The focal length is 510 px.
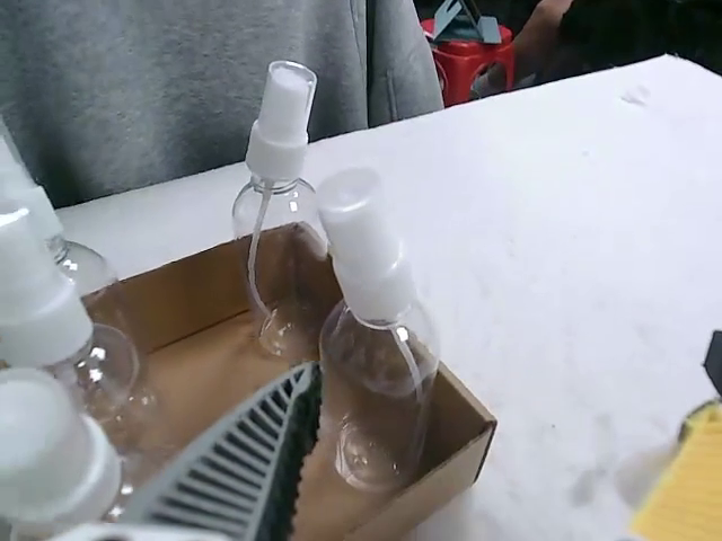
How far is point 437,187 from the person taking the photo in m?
0.38

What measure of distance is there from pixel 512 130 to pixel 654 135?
0.362 feet

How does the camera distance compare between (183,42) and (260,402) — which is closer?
(260,402)

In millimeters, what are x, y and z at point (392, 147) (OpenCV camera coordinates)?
(24, -103, 420)

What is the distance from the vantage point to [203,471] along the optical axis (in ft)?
0.27

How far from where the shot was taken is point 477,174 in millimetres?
388

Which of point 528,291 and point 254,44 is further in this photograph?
point 254,44

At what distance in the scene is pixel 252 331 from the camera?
0.967 feet

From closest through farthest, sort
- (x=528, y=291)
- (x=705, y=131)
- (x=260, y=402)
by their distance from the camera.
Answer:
(x=260, y=402) → (x=528, y=291) → (x=705, y=131)

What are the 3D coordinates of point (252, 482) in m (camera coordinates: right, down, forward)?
(-0.019, 0.035, 0.085)

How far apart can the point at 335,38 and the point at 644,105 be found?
0.28m

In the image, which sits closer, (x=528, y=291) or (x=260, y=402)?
(x=260, y=402)

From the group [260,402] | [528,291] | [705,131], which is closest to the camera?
[260,402]

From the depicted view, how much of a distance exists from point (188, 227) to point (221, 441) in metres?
0.30

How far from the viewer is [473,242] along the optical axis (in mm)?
332

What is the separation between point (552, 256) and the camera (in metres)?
0.32

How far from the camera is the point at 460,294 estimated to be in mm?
299

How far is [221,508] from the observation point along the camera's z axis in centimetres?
8.0

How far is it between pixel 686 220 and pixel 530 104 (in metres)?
0.18

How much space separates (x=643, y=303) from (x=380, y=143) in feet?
0.77

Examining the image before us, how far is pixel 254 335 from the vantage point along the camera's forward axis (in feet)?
0.96

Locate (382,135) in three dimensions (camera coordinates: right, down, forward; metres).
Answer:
(0.017, -0.116, 0.433)
